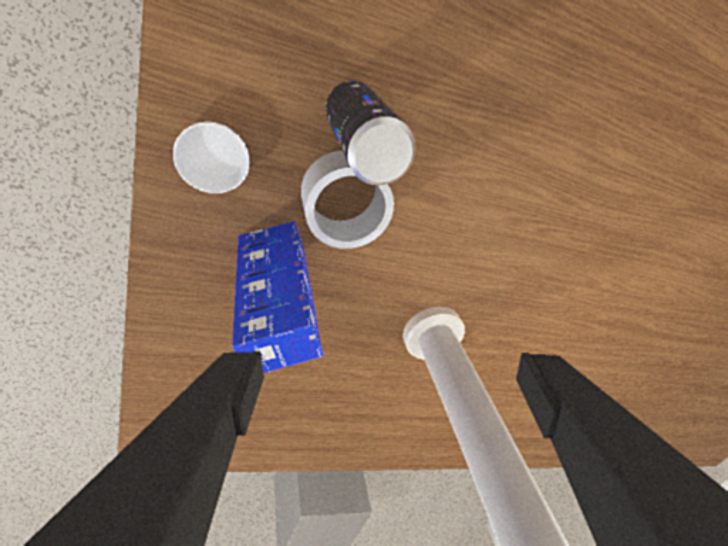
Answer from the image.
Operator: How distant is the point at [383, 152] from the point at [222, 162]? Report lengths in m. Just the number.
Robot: 0.19
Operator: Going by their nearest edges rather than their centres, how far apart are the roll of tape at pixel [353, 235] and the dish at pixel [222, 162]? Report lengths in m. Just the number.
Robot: 0.06
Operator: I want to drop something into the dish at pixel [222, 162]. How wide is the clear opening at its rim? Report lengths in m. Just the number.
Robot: 0.07
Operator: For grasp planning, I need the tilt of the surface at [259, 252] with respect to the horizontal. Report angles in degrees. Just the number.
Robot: 90
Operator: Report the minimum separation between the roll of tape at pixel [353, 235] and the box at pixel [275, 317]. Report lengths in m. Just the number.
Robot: 0.02
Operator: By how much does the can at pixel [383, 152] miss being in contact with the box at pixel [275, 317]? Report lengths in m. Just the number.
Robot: 0.11
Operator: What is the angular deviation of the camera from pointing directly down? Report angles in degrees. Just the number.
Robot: 38
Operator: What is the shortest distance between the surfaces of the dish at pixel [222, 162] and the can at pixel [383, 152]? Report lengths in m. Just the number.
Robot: 0.08
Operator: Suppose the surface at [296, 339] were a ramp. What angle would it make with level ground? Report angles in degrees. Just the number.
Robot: 0
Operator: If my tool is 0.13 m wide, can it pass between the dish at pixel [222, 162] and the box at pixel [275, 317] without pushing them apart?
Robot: no
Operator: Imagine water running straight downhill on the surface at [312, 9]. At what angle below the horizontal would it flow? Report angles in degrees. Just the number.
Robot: 0
